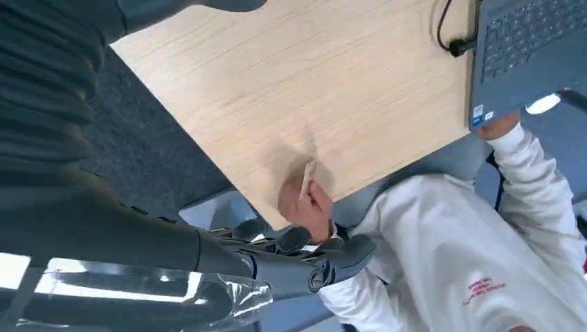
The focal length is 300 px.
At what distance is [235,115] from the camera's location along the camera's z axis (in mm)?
431

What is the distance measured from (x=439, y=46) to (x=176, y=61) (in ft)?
1.264

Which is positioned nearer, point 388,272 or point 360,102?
point 360,102

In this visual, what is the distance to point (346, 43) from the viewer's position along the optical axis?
1.342 feet

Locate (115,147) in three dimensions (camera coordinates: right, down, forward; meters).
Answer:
(-0.741, -0.085, 1.233)

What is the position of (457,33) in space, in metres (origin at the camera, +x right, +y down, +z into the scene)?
(0.250, -0.206, 0.452)

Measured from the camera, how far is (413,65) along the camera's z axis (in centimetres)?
46.9

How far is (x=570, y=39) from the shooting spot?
0.516 meters

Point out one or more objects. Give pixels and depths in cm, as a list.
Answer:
- card (308,178): 51.6 cm

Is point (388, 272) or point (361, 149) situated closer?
point (361, 149)

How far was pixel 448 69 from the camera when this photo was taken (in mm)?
495

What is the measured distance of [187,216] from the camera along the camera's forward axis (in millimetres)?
1560

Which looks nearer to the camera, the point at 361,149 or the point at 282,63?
the point at 282,63

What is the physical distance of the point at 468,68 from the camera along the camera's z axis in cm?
50.8

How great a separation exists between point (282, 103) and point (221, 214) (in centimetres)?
118.3

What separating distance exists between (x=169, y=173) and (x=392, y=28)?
1.242 metres

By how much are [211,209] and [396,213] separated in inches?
39.80

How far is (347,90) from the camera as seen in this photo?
46.3cm
